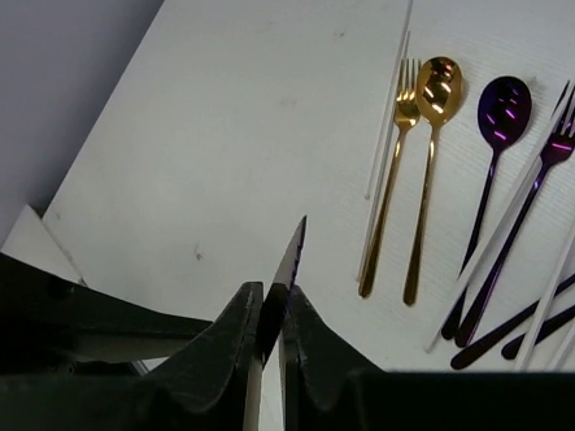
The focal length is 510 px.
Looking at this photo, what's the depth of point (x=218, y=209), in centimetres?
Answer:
Roughly 55.5 cm from the viewpoint.
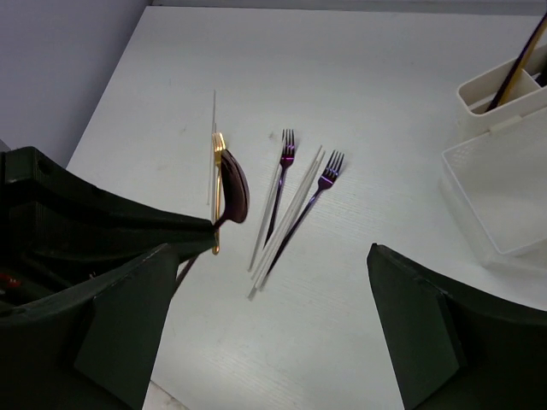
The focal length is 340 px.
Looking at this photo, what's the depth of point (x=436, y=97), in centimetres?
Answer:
Roughly 47.8 cm from the viewpoint.
